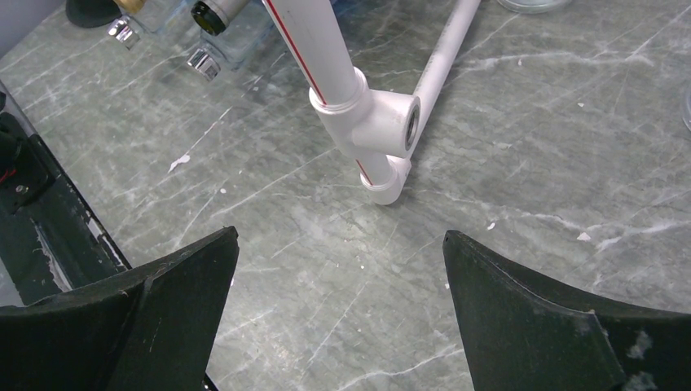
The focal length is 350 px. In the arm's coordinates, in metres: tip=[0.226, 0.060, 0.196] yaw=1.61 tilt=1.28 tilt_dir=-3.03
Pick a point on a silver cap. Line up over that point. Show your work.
Silver cap: pixel (202, 63)
Where the gripper would land: (396, 294)
Error right in the picture ≈ -0.189 m
Error up in the picture ≈ 0.236 m
Picture right, in the arm's axes = (cos(yaw), sin(yaw)) = (cos(1.61), sin(1.61)) = (-0.039, 0.999)
Picture up, in the arm's axes = (-sin(yaw), cos(yaw)) = (-0.999, -0.039)
Move = error right * picture right + error up * picture up = -0.189 * (-0.039, 0.999) + 0.236 * (-0.999, -0.039) = (-0.228, -0.198) m
New position = tip + move = (0.226, 0.060) + (-0.228, -0.198) = (-0.002, -0.138) m
Distance to move = sqrt((-0.228)^2 + (-0.198)^2) = 0.302 m
Lined up to begin with (within 0.02 m)? 0.302 >= 0.02, so no
